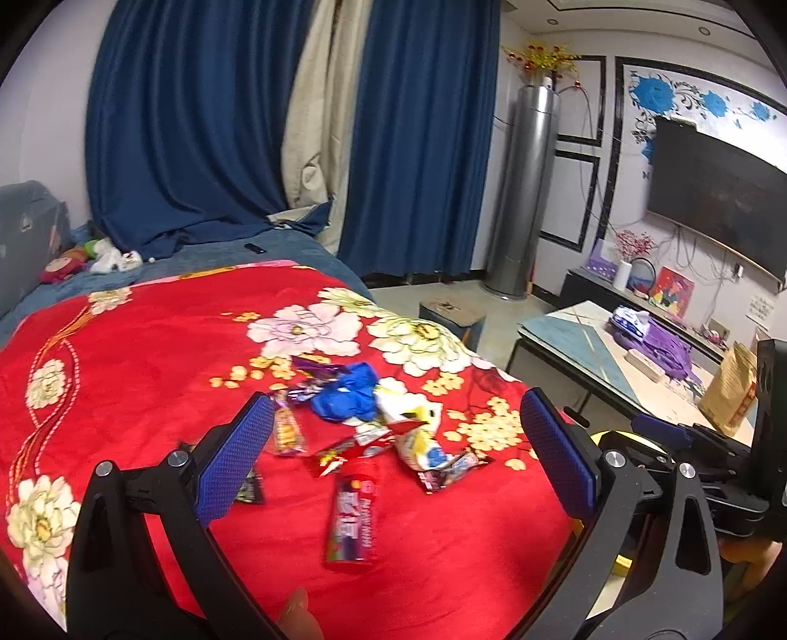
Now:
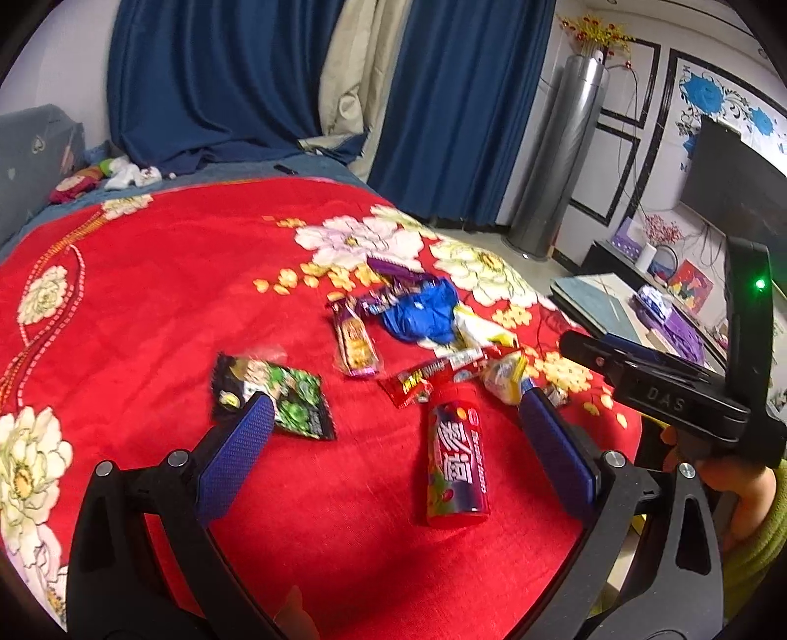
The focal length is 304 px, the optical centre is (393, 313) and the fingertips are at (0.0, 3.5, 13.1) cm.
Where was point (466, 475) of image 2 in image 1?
[352, 532]
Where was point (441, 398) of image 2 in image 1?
[344, 472]
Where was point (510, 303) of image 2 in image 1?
[440, 371]
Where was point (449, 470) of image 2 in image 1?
[340, 528]
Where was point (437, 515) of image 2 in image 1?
[331, 562]
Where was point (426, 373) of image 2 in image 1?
[339, 451]
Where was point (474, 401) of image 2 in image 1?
[372, 473]
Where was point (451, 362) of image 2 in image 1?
[358, 440]
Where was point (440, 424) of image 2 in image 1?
[340, 493]
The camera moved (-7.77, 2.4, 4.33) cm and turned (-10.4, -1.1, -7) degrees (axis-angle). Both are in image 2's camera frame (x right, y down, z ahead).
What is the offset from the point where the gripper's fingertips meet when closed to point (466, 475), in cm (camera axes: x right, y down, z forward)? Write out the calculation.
Match in image 1: (352, 532)
Lens distortion: too large to triangulate
Depth by eye ≈ 13.9 cm
Right of the camera ≈ 3.8 cm
Down from the camera ≈ 8.4 cm
Offset = (right, down, depth) - fingertips = (3.8, 8.4, 13.9) - (0.0, 3.5, 13.1) = (3.8, 4.9, 0.8) cm
Between the fingers? no
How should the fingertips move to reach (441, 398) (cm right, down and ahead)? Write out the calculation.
Match in image 1: (344, 472)
Lens distortion: too large to triangulate
Depth by eye ≈ 18.9 cm
Right of the camera ≈ 3.1 cm
Down from the camera ≈ 5.5 cm
Offset = (right, down, depth) - fingertips = (3.1, 5.5, 18.9) - (0.0, 3.5, 13.1) = (3.1, 2.0, 5.8) cm
Between the fingers? no
